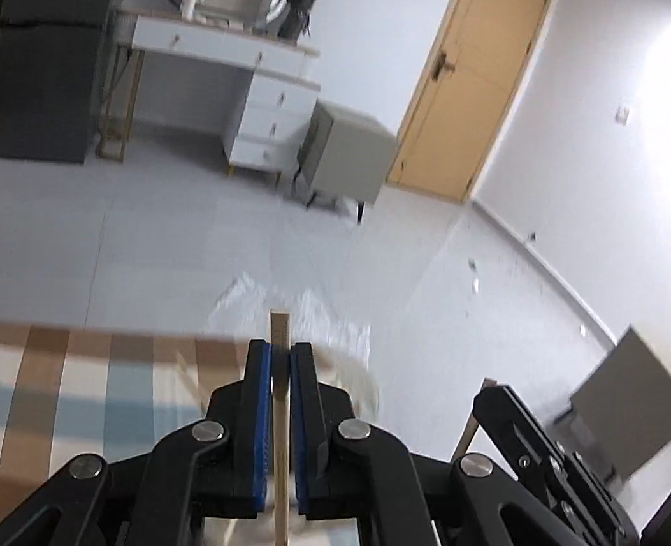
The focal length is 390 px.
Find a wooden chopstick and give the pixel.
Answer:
(280, 461)

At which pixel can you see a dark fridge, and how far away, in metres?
[67, 14], 1.005 metres

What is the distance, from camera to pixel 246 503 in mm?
62

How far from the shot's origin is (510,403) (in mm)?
158

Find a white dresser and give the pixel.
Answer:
[240, 78]

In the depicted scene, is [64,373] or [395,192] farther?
[395,192]

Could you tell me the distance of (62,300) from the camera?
88.2 centimetres

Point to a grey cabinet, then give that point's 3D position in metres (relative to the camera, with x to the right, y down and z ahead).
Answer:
[342, 155], at (0.040, -0.535, 1.761)

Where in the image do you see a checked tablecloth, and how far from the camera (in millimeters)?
(36, 397), 358 millimeters

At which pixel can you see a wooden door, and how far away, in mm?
(476, 66), 2425 mm

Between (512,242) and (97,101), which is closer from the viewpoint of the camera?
(97,101)

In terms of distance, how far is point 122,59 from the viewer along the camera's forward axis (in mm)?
1588

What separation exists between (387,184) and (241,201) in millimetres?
1377

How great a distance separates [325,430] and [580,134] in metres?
3.007

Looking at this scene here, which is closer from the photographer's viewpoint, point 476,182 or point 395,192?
point 395,192

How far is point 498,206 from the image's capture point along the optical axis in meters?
2.973

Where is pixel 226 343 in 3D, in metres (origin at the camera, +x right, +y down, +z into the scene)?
(-0.163, 0.108, 0.573)

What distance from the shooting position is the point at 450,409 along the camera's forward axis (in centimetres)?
115.5

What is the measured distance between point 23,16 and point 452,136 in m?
2.764

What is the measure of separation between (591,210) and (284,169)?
2.054 meters

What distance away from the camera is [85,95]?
4.151 feet

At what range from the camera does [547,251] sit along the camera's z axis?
2577 mm

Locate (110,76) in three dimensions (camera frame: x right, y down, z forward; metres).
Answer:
(-1.089, -0.986, 1.544)
